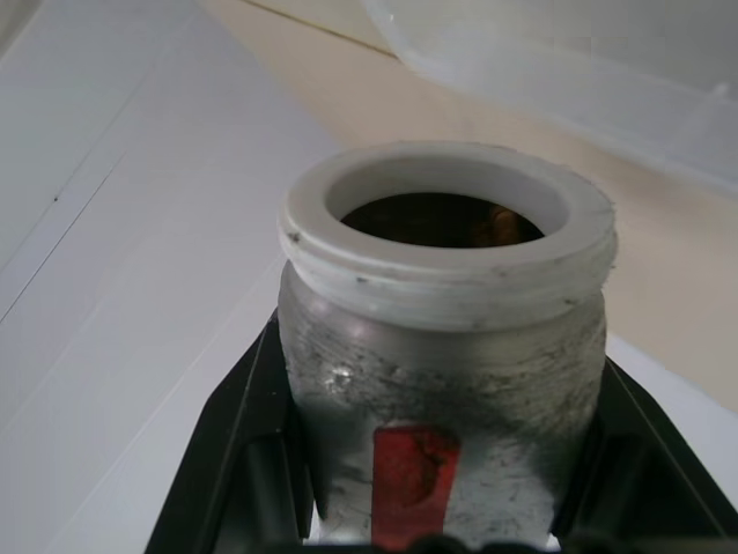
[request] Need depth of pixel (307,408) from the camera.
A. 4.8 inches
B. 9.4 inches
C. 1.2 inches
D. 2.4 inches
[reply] D
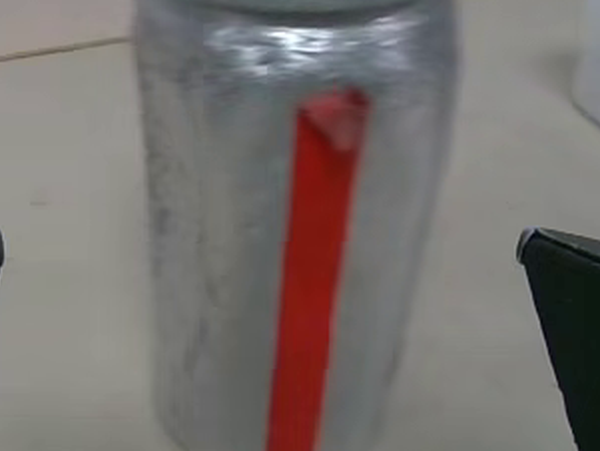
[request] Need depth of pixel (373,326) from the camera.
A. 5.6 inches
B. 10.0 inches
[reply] A
